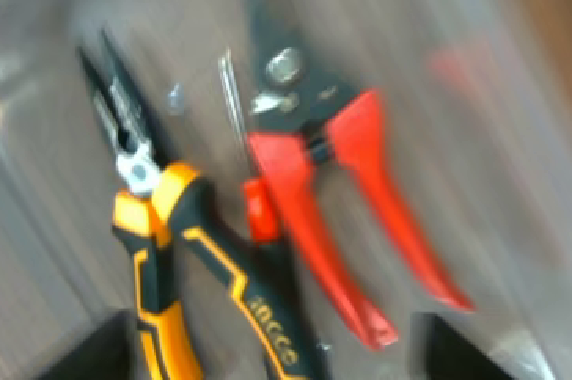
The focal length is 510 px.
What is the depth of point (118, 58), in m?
0.205
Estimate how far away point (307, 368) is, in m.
0.194
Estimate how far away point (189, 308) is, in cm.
22.0
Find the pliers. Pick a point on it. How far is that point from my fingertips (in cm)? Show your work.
Where the fingertips would meet: pixel (278, 335), depth: about 9.5 cm
Pliers: pixel (318, 116), depth: about 19.1 cm
Forward = object depth - fingertip depth = 19.1 - 9.5 = 9.6 cm
Right of the fingertips: about 1.5 cm
Down from the fingertips: about -4.7 cm
Distance = sqrt(forward^2 + right^2 + down^2) = sqrt(9.6^2 + 1.5^2 + (-4.7)^2) = 10.8 cm
